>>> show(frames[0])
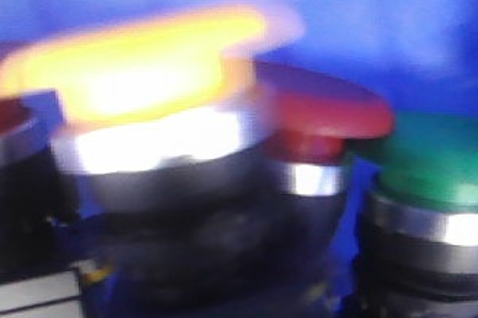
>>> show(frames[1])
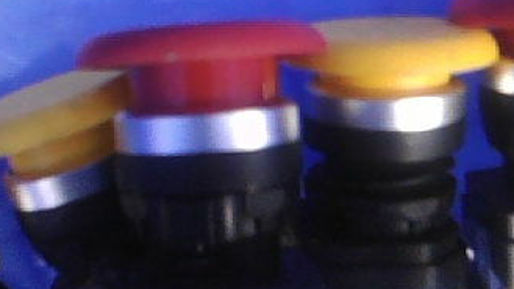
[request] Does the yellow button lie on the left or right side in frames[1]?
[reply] right
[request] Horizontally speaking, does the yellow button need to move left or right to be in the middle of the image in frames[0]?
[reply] right
